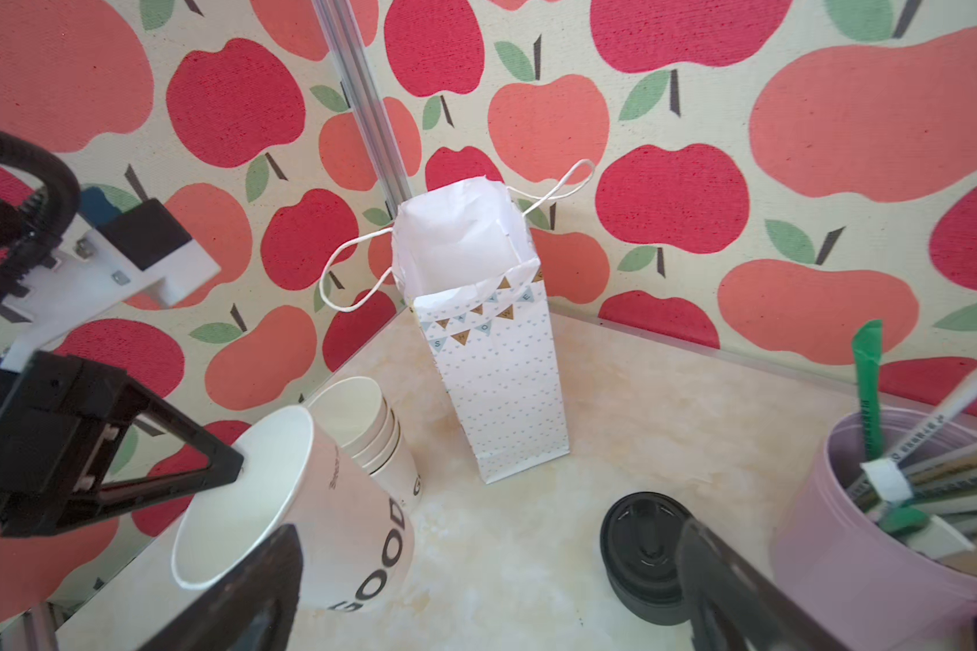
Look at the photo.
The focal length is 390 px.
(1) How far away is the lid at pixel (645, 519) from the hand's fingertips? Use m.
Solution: 0.320
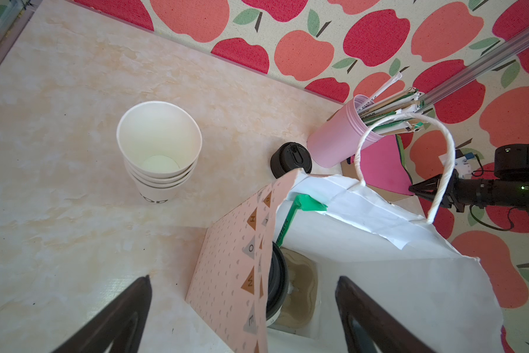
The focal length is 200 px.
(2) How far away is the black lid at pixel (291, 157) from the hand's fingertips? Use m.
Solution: 0.366
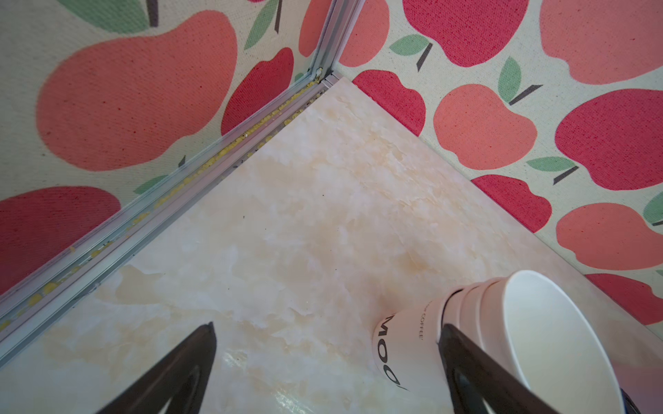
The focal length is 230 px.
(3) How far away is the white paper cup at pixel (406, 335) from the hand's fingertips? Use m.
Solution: 0.139
